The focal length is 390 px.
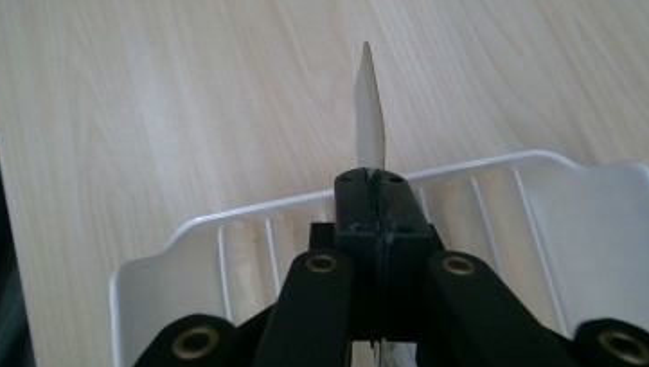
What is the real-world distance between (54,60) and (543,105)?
355 millimetres

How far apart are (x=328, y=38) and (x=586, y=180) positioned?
0.613 feet

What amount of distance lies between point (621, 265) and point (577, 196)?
39 millimetres

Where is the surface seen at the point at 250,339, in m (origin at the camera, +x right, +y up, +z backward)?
(-0.012, -0.025, -0.063)

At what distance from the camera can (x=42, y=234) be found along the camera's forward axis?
0.877 feet

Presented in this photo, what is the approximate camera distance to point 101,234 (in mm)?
265

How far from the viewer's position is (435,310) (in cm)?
6.6

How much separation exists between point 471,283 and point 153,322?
0.169 m

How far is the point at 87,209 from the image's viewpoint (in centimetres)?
26.8

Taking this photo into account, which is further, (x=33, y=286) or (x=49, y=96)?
(x=49, y=96)

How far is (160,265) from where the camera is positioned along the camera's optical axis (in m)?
0.203

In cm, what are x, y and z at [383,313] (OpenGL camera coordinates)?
(1.2, -2.6, -8.0)

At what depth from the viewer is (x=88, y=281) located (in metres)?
0.260

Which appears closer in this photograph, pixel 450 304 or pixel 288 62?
pixel 450 304

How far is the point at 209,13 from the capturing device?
28.9 centimetres

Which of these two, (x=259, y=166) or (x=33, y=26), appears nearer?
(x=259, y=166)

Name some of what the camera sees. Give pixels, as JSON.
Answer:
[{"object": "thin pale flat sheet", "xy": [369, 108]}]

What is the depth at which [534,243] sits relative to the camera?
9.74 inches
